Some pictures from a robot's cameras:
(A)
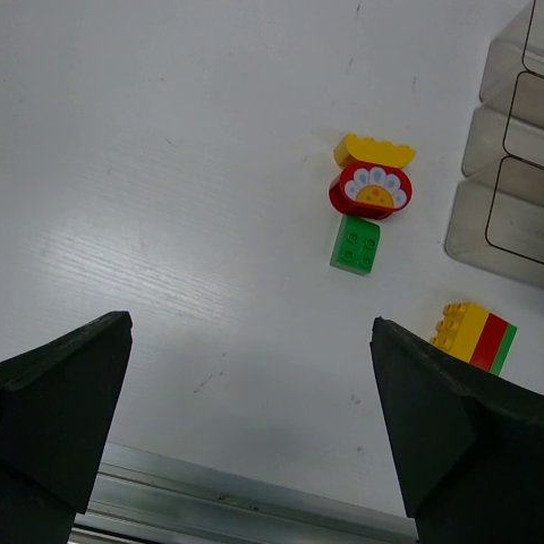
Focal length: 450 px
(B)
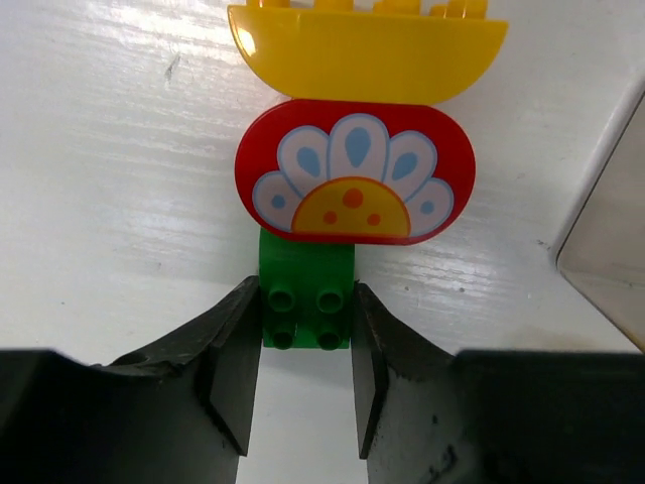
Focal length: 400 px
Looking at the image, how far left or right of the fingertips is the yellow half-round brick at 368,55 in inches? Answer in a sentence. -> Measured left/right from the fingertips, the yellow half-round brick at 368,55 sits 0.7 inches to the right.
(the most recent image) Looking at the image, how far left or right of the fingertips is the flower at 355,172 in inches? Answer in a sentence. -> With respect to the gripper tips, the lateral displacement of the flower at 355,172 is 0.6 inches to the right.
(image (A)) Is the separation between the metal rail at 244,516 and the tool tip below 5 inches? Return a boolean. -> False
